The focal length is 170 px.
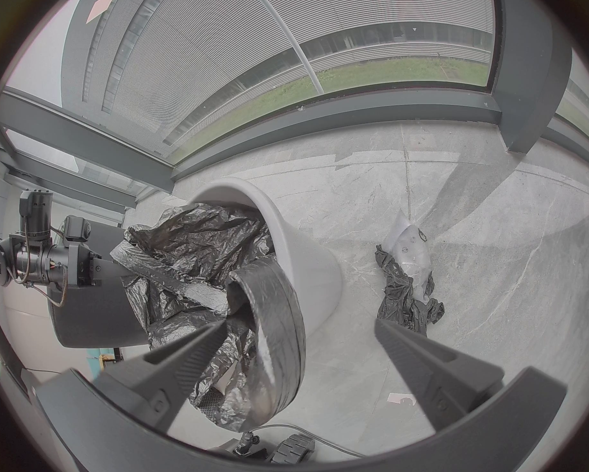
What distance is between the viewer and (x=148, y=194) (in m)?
1.205

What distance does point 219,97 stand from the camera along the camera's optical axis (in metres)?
0.394

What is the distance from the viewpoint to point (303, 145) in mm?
422

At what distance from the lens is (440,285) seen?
221mm

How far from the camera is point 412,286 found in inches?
7.69

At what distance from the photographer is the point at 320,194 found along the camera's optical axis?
0.368 meters

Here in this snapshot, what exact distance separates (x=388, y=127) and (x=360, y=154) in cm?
10.3

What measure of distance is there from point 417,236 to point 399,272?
0.056m

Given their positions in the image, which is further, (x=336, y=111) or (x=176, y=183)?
(x=176, y=183)

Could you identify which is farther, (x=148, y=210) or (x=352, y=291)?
(x=148, y=210)

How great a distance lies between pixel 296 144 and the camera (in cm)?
43.5

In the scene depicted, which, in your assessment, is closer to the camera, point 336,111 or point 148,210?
point 336,111

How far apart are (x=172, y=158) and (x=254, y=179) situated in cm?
64.7

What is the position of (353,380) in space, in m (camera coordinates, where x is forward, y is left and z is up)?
(0.252, -0.116, -0.284)

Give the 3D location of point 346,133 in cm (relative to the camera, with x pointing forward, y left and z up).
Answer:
(36.6, -12.8, 25.4)

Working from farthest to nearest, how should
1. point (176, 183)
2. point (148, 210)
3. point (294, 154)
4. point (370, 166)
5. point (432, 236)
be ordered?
point (148, 210)
point (176, 183)
point (294, 154)
point (370, 166)
point (432, 236)

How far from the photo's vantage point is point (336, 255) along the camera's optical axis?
32.5 centimetres

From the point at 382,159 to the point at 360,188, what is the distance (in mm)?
82

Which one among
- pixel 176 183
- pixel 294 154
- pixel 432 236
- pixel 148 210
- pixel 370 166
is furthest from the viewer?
pixel 148 210

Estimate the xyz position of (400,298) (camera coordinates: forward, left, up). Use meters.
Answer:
(0.200, -0.148, -0.087)

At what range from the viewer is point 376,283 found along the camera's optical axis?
0.278 m

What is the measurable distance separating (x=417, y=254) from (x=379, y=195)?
6.15 inches

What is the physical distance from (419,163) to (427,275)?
0.229m
